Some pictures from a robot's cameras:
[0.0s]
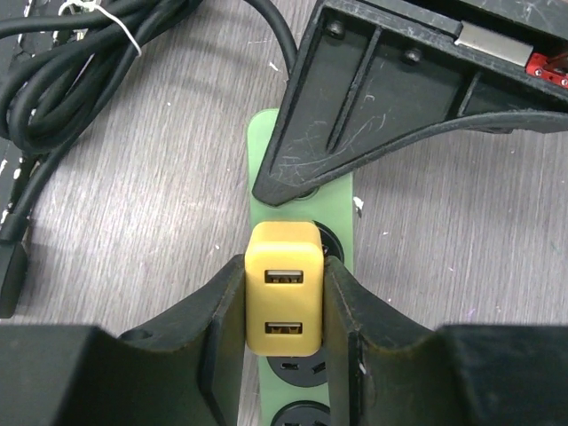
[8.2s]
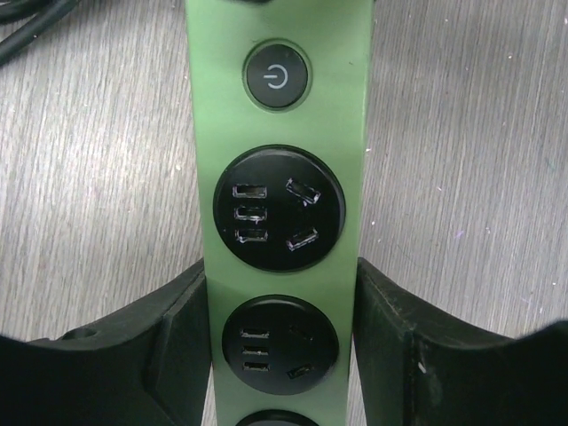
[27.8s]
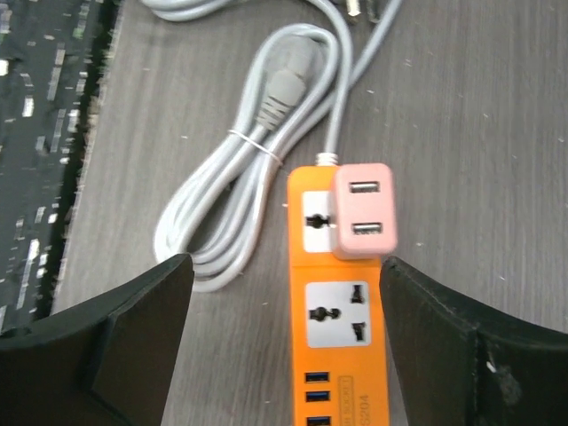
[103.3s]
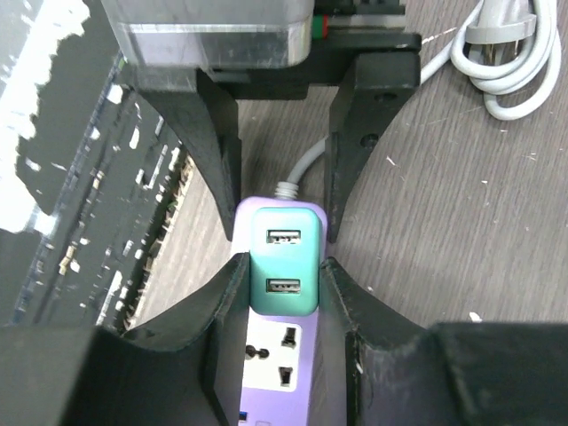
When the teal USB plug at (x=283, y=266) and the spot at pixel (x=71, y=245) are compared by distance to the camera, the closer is the teal USB plug at (x=283, y=266).
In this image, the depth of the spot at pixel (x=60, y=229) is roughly 24.3 centimetres.
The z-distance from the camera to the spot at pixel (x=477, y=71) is 22.0 centimetres.
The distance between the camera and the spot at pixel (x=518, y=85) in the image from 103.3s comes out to 21.7 centimetres.
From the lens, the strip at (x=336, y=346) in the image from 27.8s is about 19.8 centimetres away.
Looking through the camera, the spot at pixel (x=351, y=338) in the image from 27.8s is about 19.8 centimetres away.
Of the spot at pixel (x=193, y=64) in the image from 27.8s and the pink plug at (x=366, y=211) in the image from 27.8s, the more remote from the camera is the spot at pixel (x=193, y=64) in the image from 27.8s.
